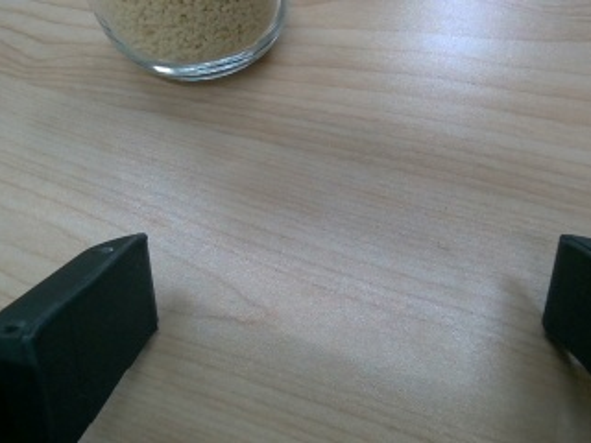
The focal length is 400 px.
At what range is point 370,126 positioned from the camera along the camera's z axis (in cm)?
12.2

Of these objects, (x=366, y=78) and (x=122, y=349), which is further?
(x=366, y=78)

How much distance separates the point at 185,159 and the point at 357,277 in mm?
60

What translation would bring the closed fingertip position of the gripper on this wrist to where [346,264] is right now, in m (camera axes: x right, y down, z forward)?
(-0.001, 0.005, -0.010)

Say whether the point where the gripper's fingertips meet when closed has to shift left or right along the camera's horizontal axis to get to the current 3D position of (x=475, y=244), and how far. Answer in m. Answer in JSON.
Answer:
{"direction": "right", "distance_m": 0.033}

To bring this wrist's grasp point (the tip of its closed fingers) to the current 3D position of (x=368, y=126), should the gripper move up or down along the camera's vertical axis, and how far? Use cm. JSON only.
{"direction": "up", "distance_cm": 3.6}

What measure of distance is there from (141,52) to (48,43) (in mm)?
52

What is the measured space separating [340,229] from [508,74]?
8.1 cm

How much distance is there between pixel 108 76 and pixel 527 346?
14.7cm

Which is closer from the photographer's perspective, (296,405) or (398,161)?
(296,405)

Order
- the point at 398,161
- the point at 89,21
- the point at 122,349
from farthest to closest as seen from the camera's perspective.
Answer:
the point at 89,21 → the point at 398,161 → the point at 122,349

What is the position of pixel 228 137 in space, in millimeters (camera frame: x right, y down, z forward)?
(-20, -25, 122)

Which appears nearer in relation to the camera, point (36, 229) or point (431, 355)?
point (431, 355)

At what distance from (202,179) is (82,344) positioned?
62 millimetres

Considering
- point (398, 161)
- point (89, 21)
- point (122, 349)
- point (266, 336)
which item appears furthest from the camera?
point (89, 21)

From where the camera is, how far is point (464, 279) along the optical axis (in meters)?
0.098

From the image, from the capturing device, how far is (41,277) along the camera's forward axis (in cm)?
10.4

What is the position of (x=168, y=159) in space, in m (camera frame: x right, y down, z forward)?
(-0.037, -0.018, 0.119)

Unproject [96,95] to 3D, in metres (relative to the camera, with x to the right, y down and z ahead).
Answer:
(-0.064, -0.041, 0.132)

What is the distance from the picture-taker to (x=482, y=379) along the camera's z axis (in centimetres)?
8.8

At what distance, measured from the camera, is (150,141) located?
123 millimetres

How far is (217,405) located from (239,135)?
2.92 inches

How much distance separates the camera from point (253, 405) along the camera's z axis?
8.8cm

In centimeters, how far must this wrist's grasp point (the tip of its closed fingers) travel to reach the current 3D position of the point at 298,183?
2.2

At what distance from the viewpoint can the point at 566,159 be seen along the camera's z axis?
0.113 metres

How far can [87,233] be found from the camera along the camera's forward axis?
0.110 meters

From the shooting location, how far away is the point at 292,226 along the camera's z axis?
0.108 metres
